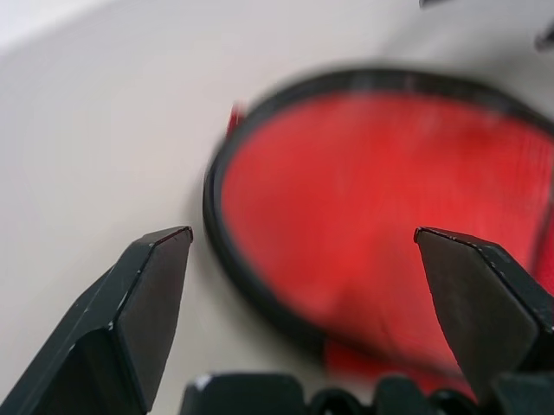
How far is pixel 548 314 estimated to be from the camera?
5.9 centimetres

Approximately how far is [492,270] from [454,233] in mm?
21

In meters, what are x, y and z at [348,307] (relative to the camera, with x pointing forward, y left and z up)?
(0.118, -0.025, -0.034)

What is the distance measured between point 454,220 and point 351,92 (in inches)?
3.98

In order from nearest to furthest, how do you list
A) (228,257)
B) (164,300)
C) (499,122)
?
(164,300)
(228,257)
(499,122)

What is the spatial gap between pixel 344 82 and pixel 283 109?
48 mm

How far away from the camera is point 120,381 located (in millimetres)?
62

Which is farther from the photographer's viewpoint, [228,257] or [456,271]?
[228,257]

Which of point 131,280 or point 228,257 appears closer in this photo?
point 131,280

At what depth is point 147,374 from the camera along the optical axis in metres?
0.067

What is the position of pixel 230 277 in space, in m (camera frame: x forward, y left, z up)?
(0.141, 0.019, -0.029)

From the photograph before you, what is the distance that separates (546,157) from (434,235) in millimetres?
133

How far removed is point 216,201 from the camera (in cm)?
15.2

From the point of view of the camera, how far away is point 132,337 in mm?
62

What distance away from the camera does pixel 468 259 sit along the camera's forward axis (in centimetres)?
7.7

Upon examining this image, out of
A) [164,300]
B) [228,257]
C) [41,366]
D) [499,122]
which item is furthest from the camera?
[499,122]

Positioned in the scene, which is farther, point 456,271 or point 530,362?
point 456,271

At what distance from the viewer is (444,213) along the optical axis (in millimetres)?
152

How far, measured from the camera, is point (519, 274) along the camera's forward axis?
68 millimetres

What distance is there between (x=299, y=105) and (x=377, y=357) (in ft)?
0.466

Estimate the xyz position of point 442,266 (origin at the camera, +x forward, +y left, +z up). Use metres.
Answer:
(0.088, -0.044, -0.015)

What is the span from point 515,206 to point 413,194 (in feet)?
0.161

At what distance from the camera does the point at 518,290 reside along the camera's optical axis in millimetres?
64
